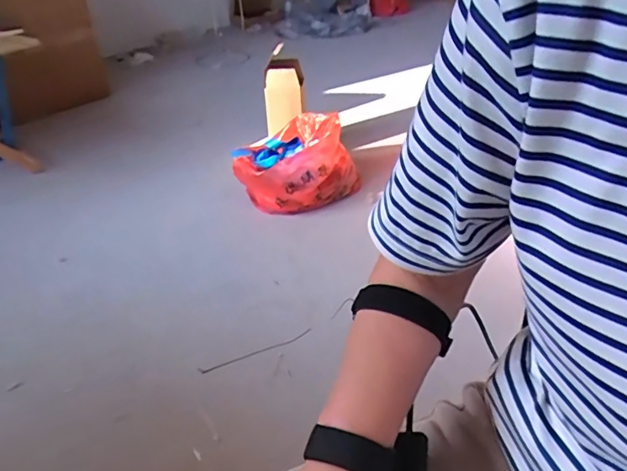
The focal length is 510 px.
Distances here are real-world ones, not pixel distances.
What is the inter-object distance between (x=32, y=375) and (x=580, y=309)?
1.25 metres

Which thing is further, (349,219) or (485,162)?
(349,219)

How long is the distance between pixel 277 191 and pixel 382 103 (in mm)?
1097

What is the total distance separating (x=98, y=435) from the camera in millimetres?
1061

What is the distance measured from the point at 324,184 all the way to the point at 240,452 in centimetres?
87.9

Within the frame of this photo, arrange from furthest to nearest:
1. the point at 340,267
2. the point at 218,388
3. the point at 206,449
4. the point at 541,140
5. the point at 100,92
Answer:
the point at 100,92 > the point at 340,267 > the point at 218,388 > the point at 206,449 > the point at 541,140

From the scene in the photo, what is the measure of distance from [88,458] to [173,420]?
0.589 feet

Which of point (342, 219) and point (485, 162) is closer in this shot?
point (485, 162)

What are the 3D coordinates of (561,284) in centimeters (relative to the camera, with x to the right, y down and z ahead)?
(12.2, 2.4, 25.2)

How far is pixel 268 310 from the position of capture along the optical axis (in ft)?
4.45

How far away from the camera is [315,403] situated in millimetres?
1096

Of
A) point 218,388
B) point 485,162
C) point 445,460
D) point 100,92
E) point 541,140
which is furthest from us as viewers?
point 100,92

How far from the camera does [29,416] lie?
116.5cm

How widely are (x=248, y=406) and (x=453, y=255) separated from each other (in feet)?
2.81

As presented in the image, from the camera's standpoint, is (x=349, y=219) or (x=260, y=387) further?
(x=349, y=219)

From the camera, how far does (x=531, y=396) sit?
35.0cm

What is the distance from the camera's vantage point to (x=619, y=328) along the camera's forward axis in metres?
0.23

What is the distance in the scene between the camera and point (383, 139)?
2.02m

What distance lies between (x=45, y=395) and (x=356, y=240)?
2.961ft

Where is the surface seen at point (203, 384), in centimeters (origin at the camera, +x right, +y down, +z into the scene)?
(-24.0, 32.7, 112.3)

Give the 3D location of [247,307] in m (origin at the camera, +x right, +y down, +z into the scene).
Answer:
(-0.173, 0.189, 1.344)

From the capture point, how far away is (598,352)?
0.25m

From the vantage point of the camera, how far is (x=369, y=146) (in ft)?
6.53
